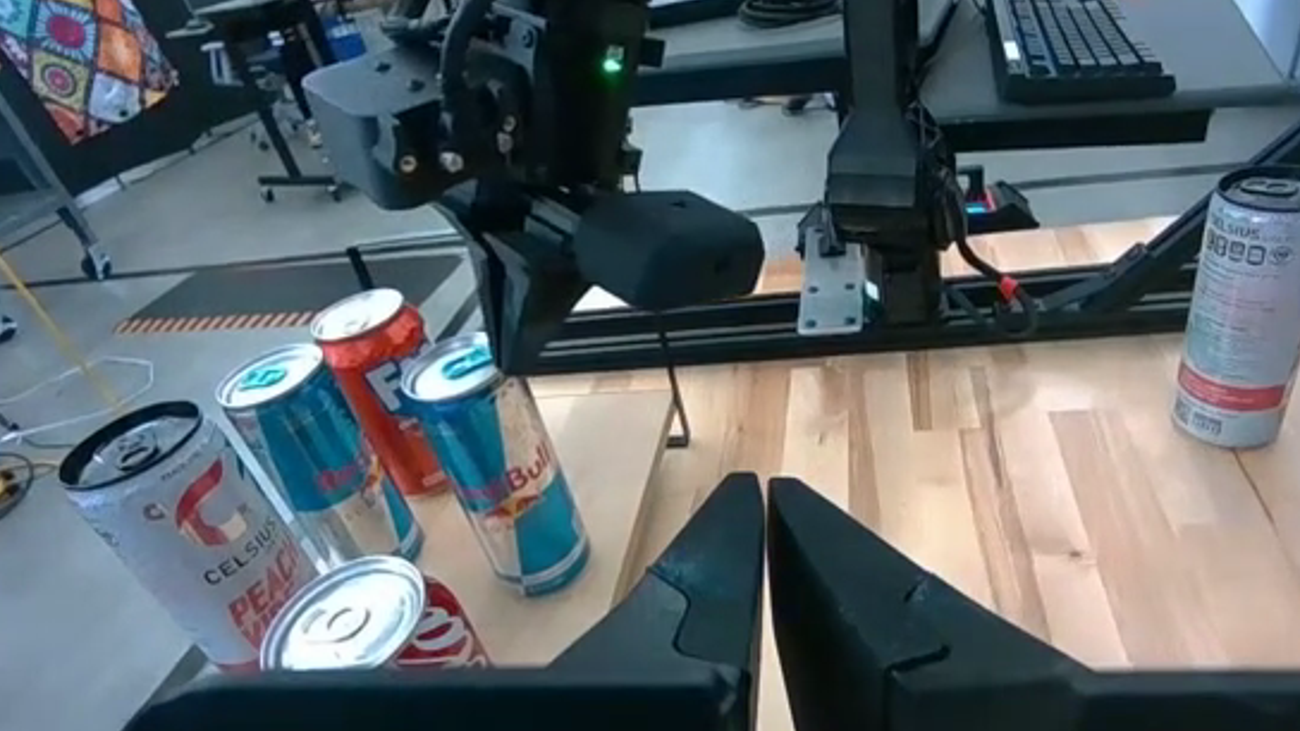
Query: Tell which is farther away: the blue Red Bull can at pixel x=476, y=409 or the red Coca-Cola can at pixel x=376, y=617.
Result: The blue Red Bull can
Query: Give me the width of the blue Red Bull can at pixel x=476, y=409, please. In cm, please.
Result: 5.0 cm
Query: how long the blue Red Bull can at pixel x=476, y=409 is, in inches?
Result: 5.6 in
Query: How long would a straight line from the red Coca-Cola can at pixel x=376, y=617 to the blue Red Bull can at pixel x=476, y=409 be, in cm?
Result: 11.1 cm
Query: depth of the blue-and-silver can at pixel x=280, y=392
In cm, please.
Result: 36.5 cm
